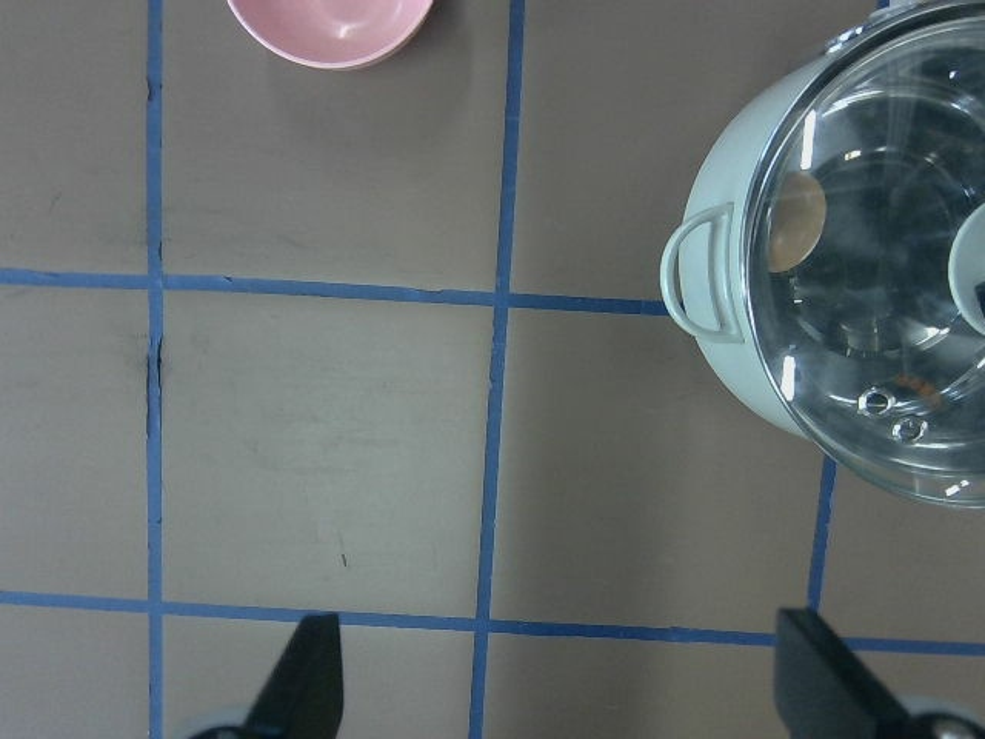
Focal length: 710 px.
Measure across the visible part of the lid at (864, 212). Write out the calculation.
Actual size ~ 22.2 cm
Opposite edges: (864, 51), (864, 476)
Apparent size = 476 - 51 = 425 px
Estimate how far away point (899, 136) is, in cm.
42.2
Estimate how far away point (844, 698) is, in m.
0.116
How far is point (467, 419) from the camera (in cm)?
50.4
